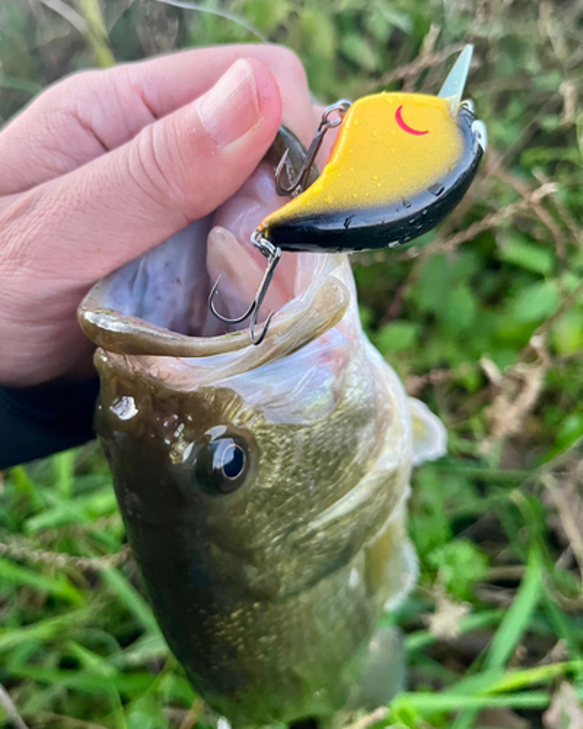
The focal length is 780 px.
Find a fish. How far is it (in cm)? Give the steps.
Position in the image: (258, 465)
Edges: (210, 216), (311, 715)
Size in the image = √((311 - 210)² + (715 - 216)²) = 509 px
True size ≈ 14.6 cm
Distance = focal length · true size / size in the image = 780 · 14.6 / 509 = 22.4 cm
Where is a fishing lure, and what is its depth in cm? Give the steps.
Position in the image: (375, 177)
Edges: (212, 308), (471, 104)
Size in the image = √((471 - 212)² + (308 - 104)²) = 330 px
True size ≈ 7.3 cm
Distance = focal length · true size / size in the image = 780 · 7.3 / 330 = 17.3 cm
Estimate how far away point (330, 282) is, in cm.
19.9
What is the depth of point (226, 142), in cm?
21.9
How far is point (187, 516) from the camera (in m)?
0.211
